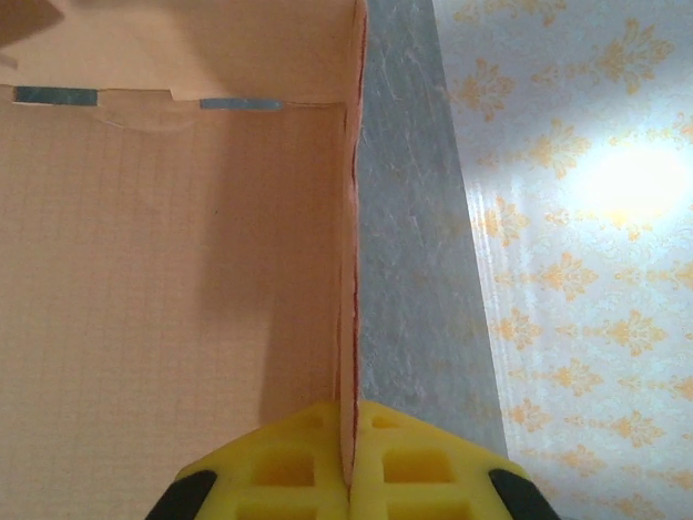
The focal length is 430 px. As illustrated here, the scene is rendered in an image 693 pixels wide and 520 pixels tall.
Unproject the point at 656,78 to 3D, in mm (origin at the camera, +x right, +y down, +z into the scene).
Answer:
(264, -155, 363)

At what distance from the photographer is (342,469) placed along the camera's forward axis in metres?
0.064

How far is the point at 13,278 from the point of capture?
0.113 metres

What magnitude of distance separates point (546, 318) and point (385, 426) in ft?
1.615

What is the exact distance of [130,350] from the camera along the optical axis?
117 mm

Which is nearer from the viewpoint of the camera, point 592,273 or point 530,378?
point 592,273

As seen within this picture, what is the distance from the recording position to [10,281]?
0.113m

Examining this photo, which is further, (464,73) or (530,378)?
(530,378)

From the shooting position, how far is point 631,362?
1.599 ft

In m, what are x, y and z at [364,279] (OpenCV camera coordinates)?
(0.011, 0.013, 0.281)

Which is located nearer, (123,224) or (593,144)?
(123,224)

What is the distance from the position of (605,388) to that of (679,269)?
6.84 inches

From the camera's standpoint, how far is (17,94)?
117 millimetres

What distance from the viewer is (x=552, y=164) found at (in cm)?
43.1

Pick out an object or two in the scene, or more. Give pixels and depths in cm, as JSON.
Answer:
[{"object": "paper box", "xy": [156, 273], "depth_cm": 11.9}]

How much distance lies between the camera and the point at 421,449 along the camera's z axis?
0.071m

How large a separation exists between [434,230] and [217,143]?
11.65 inches

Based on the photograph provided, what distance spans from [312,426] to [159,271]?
6.7cm
